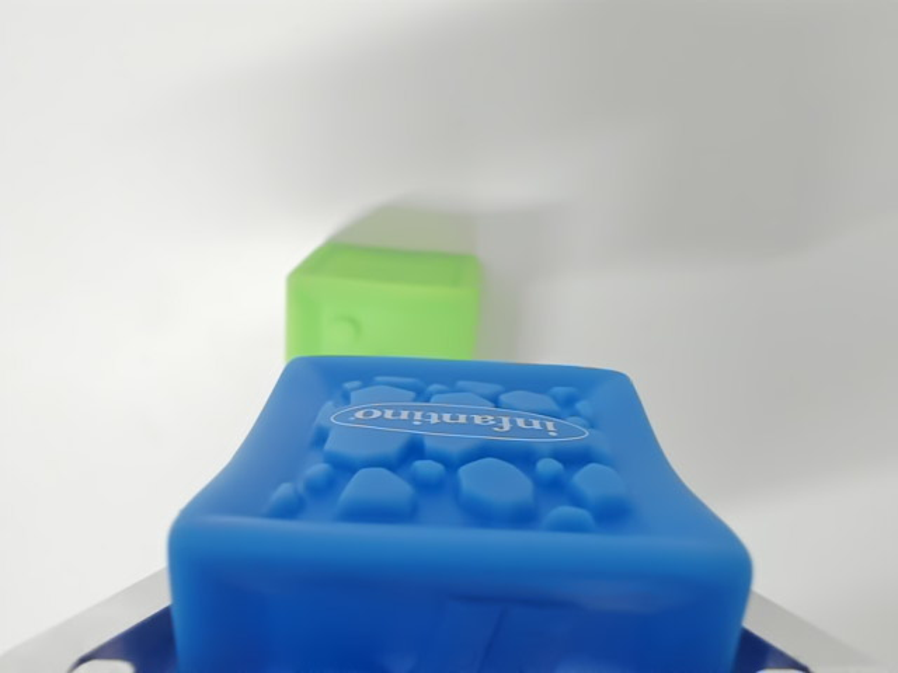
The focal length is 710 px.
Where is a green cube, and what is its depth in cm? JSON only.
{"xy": [359, 300], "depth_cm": 19.8}
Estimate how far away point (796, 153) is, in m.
0.235
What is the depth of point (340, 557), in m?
0.068
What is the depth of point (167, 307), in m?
0.252
